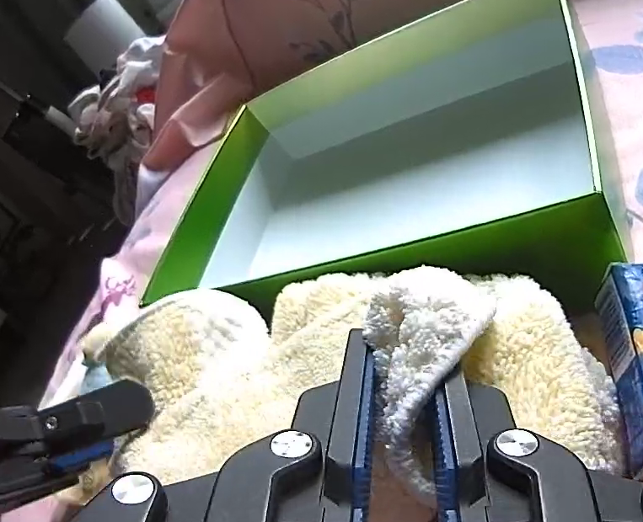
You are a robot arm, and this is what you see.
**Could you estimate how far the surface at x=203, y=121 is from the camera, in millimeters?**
approximately 623 millimeters

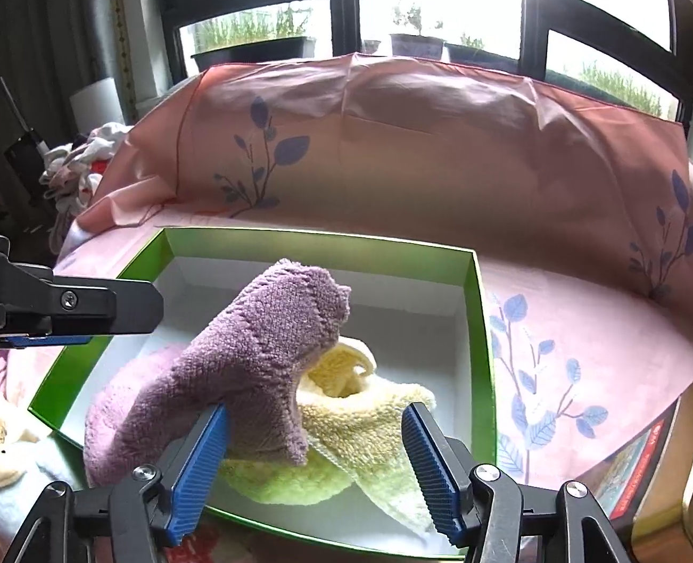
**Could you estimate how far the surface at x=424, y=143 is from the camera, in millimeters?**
approximately 361 millimeters

